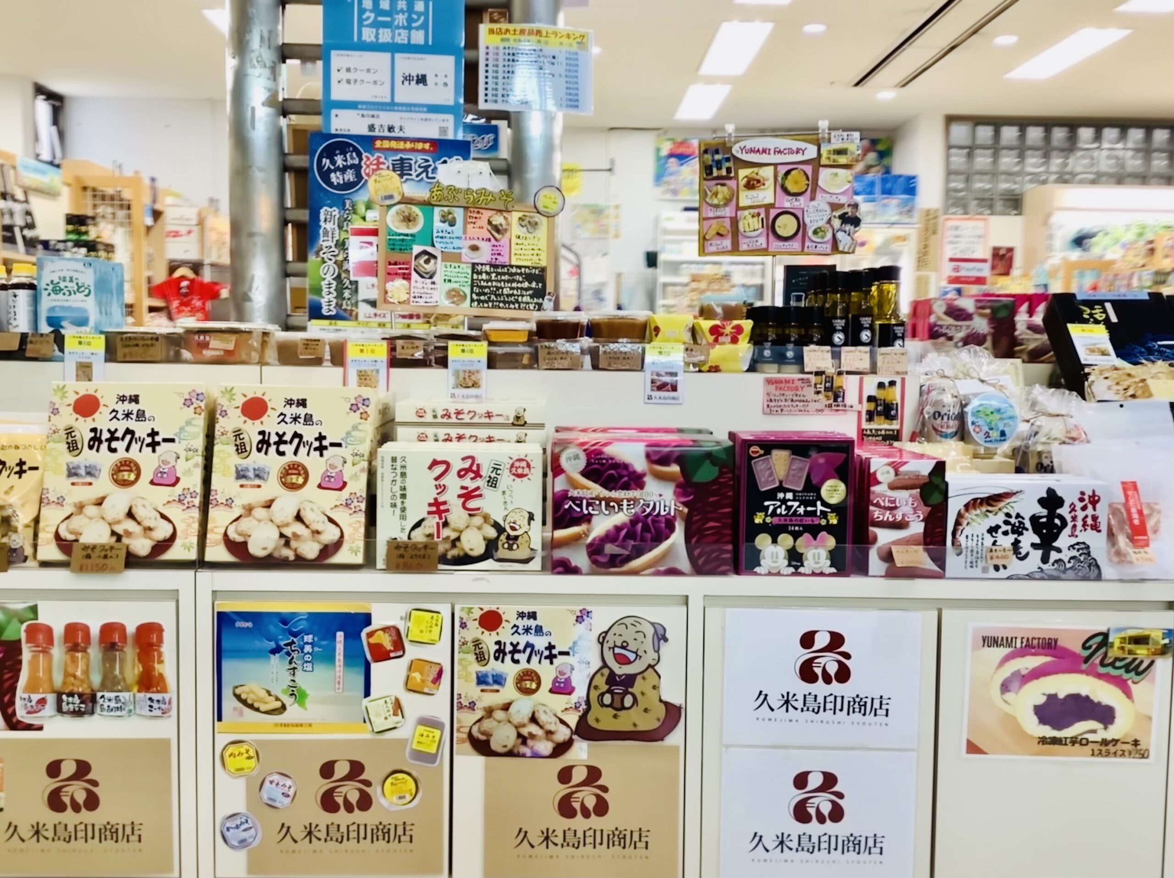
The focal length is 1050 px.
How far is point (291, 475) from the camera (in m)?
1.616
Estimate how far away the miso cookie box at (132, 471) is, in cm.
168.9
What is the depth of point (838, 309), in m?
1.899
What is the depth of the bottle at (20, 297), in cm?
190.1
